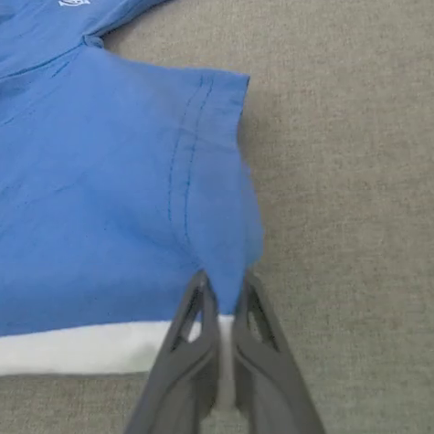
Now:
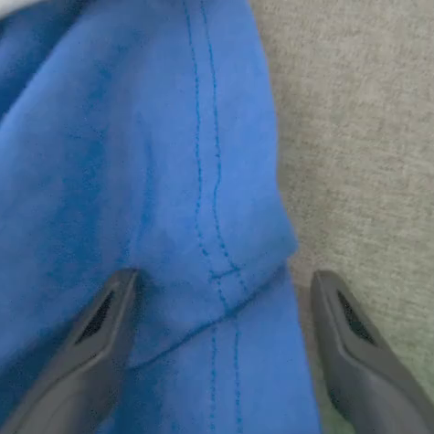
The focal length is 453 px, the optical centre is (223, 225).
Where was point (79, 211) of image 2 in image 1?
[17, 85]
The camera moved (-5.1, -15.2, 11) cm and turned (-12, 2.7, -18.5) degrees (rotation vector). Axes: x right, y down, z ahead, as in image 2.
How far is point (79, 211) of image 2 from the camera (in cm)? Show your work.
Same point in image 1: (17, 85)
Lens distortion: small
With the camera's turn undone = (17, 85) rotated by (12, -2.7, 18.5) degrees = (46, -104)
Shift in y = -104 - 211 = -315 px
Pixels from centre = -104 - 225 = -329 px
Depth = (focal length * move down - pixels from centre * move ahead) / shift = (453 * (-15.2) - (-329) * 11) / (-315) = (-6885.6 - (-3619)) / (-315) = -3266.6 / (-315) = 10.4 cm
